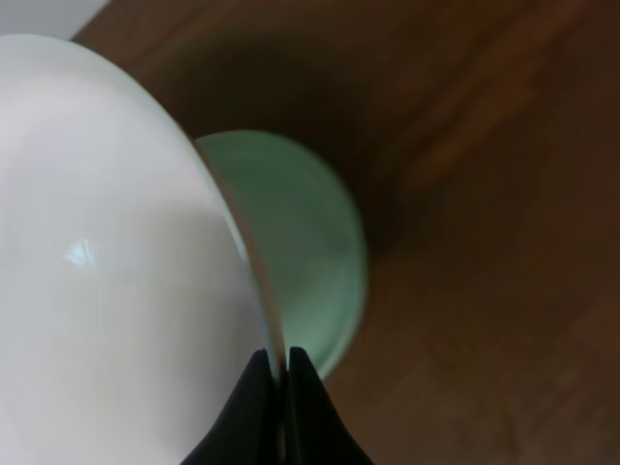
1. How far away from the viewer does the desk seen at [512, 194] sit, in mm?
Looks like 238 mm.
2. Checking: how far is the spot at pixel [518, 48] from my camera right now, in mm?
Somewhere near 258 mm.
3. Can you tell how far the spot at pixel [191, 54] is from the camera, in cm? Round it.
About 34 cm from the camera.
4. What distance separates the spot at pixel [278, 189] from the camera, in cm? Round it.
Estimated at 27 cm.
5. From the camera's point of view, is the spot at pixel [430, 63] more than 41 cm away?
No.
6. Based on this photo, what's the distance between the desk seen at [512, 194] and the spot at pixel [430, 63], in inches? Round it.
They're about 4 in apart.
